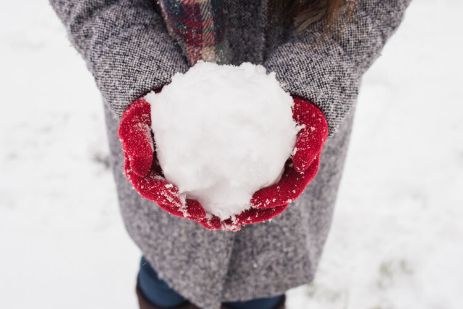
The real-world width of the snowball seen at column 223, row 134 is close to 137 millimeters.
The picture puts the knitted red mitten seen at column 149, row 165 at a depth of 435 millimeters.
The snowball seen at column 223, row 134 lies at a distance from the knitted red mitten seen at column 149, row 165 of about 75 millimeters.
